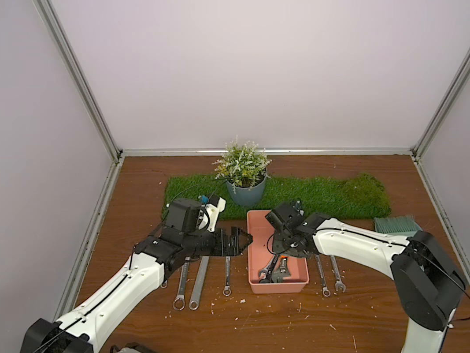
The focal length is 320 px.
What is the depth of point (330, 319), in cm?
84.1
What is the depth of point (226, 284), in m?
0.902
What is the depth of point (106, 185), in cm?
120.8
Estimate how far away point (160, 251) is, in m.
0.593
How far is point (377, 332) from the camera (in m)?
0.825
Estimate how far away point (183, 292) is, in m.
0.891
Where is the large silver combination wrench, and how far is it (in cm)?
(194, 303), 86.5 cm
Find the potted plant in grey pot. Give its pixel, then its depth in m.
(243, 165), 0.949 m
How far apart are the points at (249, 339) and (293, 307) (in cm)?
14.5
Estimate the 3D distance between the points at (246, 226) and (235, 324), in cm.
26.2
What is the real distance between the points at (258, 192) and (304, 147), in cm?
40.5
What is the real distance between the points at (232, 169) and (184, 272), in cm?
33.1
